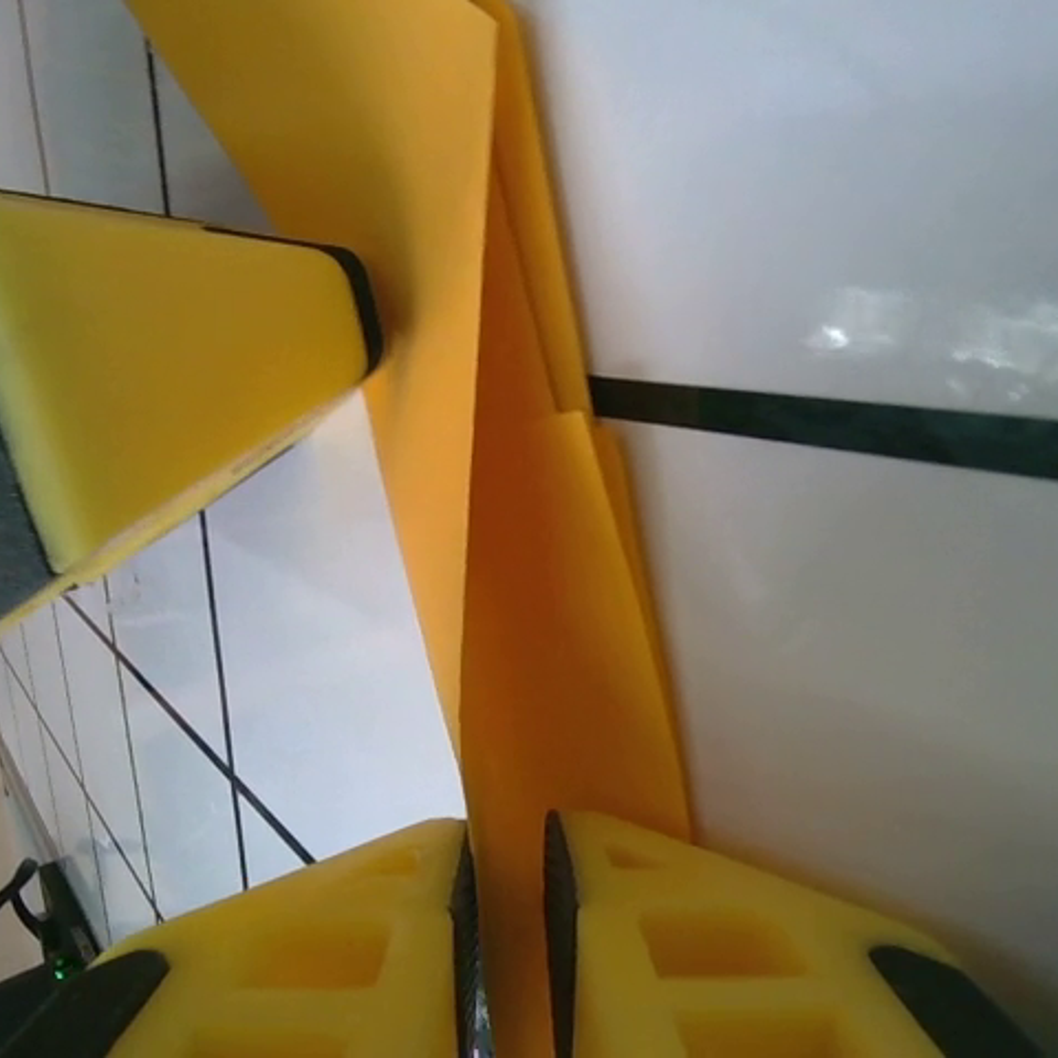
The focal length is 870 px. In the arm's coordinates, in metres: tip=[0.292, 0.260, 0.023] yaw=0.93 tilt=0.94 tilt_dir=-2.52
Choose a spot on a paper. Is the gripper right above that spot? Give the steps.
Paper: at (519, 620)
Going straight down, the gripper lands at: (514, 859)
Error right in the picture ≈ -0.004 m
Error up in the picture ≈ 0.026 m
Picture right, in the arm's axes = (cos(yaw), sin(yaw)) = (cos(0.93), sin(0.93)) = (0.598, 0.802)
Picture up, in the arm's axes = (-sin(yaw), cos(yaw)) = (-0.802, 0.598)
Move = error right · picture right + error up · picture up = -0.004 · (0.598, 0.802) + 0.026 · (-0.802, 0.598) = (-0.023, 0.012) m
New position = tip + move = (0.292, 0.260) + (-0.023, 0.012) = (0.269, 0.272) m
Distance to move = √((-0.023)² + 0.012²) = 0.026 m
Lined up (within 0.02 m)? 0.026 ≥ 0.02, so no
